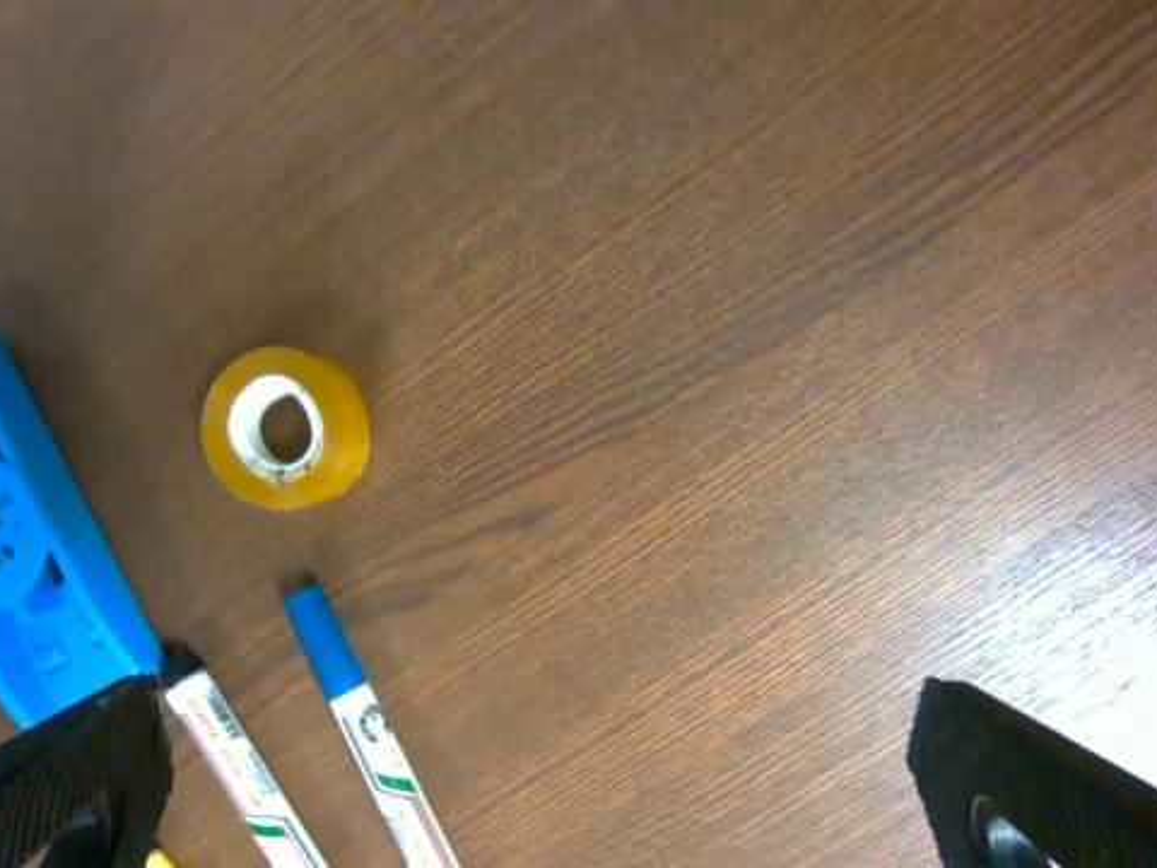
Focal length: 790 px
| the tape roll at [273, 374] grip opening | 5.7 cm |
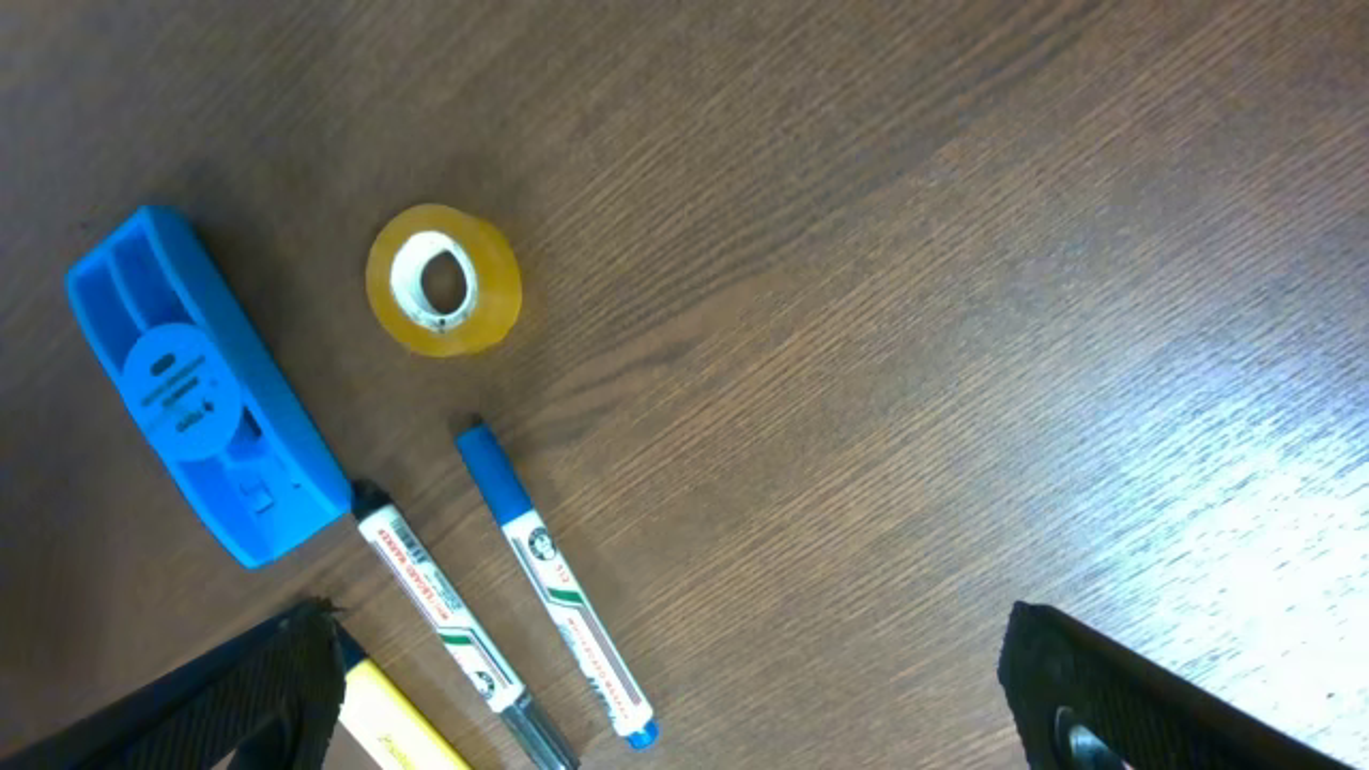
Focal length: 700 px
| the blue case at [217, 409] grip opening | 5.6 cm |
